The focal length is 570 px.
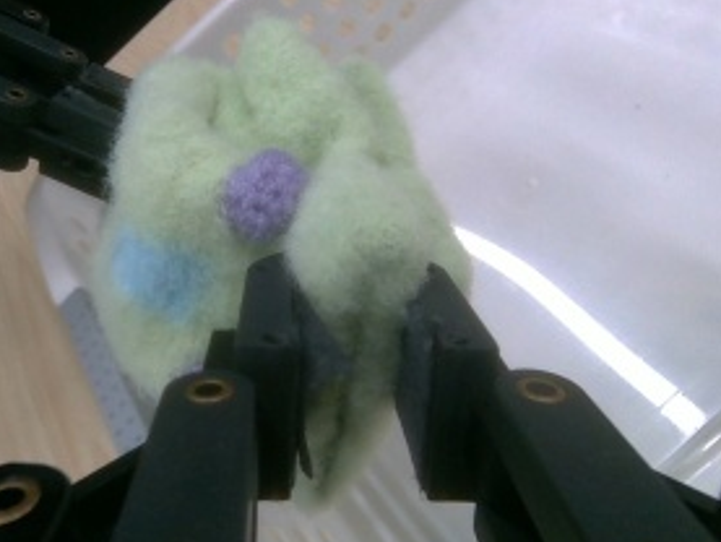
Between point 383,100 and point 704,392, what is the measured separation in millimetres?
128

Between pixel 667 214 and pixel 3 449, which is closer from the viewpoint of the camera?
pixel 667 214

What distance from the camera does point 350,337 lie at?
92mm

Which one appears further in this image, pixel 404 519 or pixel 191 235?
pixel 404 519

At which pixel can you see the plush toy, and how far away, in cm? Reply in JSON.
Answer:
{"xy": [285, 209], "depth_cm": 9.7}

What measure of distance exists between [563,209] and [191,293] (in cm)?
15.7

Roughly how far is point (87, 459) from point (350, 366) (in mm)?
201

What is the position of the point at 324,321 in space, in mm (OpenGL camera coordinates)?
(-6, -8, -91)

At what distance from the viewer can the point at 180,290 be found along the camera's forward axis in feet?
0.34

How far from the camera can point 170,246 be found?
98mm

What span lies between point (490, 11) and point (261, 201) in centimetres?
22.0

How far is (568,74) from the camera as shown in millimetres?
241

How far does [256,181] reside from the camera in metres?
0.10

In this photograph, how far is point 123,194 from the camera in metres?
0.10

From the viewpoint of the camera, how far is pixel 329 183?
0.10m

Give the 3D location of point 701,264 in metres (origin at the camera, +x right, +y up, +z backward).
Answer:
(0.107, 0.002, -0.194)

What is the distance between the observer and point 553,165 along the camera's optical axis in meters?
0.23
